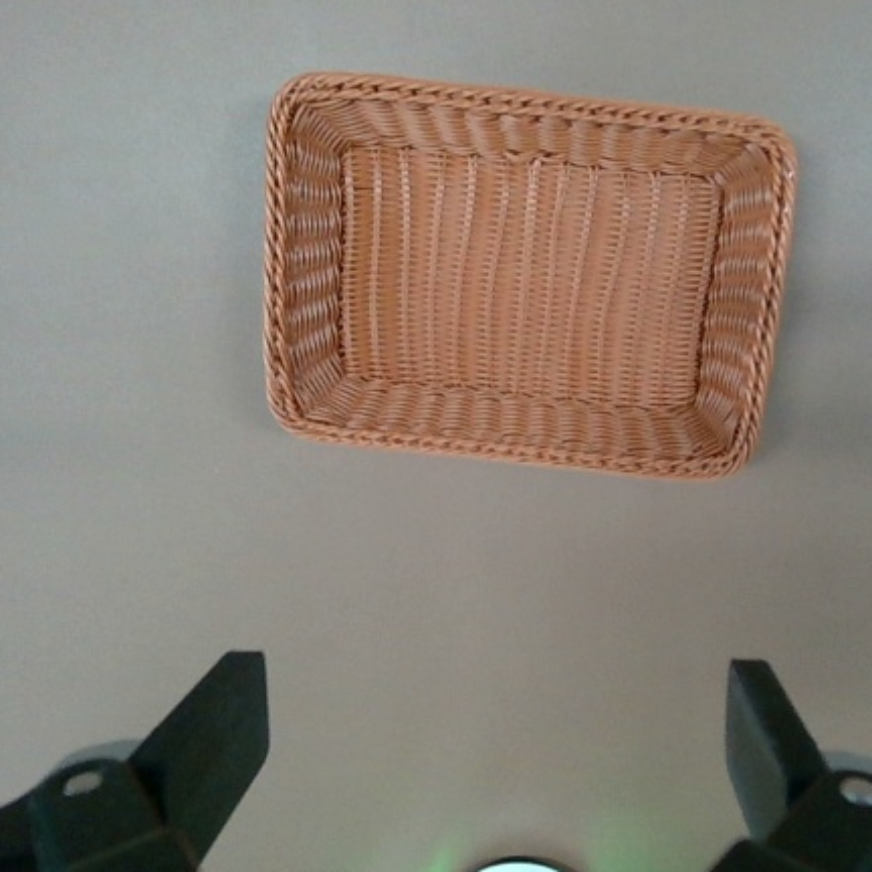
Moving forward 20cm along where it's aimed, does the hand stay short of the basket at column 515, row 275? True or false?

True

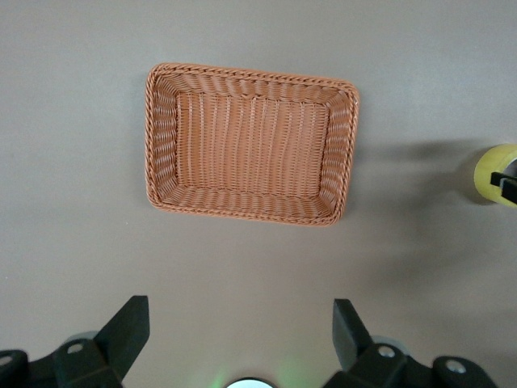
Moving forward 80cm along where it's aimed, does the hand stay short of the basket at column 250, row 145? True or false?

False

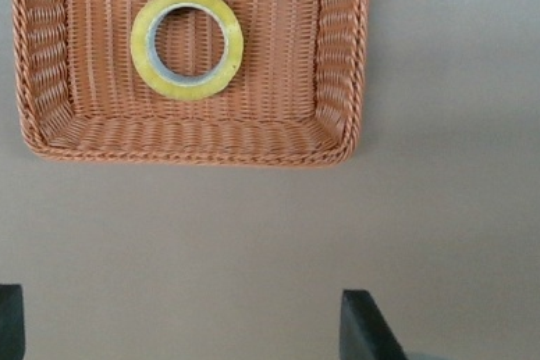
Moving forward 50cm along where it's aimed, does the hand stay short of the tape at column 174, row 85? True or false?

False

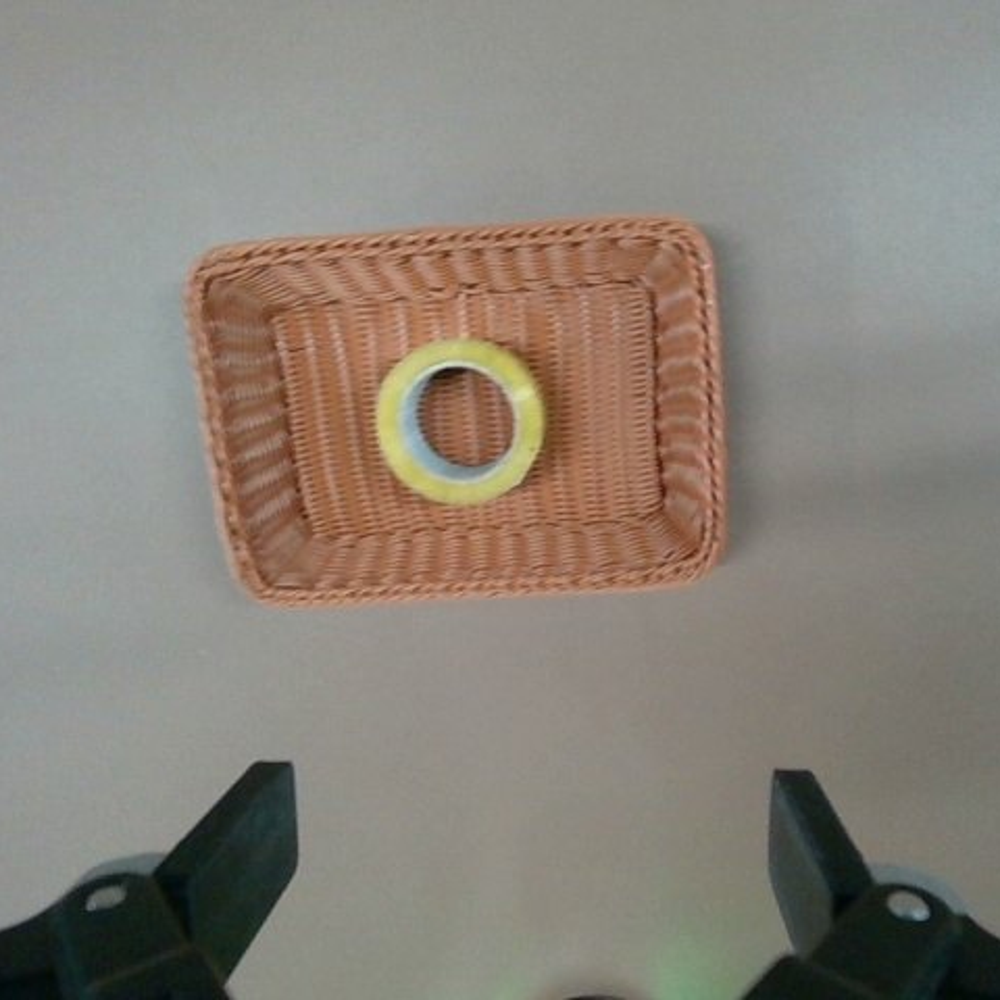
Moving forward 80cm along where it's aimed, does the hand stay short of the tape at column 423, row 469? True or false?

False

